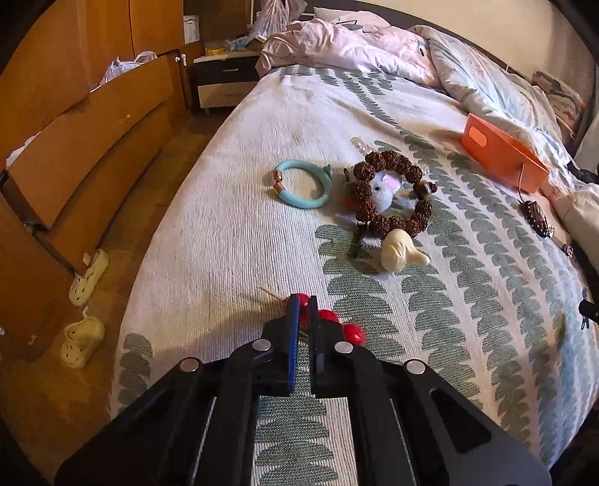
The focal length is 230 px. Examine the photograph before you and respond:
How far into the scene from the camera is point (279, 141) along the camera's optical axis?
285 mm

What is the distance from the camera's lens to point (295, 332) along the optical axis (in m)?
0.088

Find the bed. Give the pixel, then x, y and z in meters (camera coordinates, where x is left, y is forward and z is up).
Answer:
[232, 232], at (0.058, 0.190, 0.010)

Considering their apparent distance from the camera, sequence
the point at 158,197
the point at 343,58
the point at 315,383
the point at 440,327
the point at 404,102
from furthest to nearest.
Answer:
the point at 158,197, the point at 343,58, the point at 404,102, the point at 440,327, the point at 315,383

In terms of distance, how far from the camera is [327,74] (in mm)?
582

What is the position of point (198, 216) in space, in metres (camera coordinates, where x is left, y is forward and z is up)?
(0.100, 0.209, 0.027)

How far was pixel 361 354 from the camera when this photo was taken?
71 millimetres

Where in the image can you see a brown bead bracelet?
(393,194)

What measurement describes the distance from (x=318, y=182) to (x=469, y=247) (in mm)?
177

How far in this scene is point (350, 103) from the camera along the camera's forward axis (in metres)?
0.390

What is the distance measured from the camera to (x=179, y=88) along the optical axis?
1047 millimetres

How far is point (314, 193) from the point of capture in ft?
0.723

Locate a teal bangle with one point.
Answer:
(304,189)

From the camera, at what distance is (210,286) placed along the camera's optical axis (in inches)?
6.34

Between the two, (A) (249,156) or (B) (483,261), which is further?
(A) (249,156)

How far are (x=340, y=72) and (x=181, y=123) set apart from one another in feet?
3.597

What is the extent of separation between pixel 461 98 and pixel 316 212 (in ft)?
2.754

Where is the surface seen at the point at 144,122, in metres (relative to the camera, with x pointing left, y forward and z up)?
(0.630, 0.682, 0.489)

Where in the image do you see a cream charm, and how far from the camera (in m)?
(399, 254), 0.158 m

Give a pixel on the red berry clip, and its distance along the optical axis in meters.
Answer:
(354, 334), 0.121 meters

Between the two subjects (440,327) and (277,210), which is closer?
(440,327)

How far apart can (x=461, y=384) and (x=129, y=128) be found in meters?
1.001
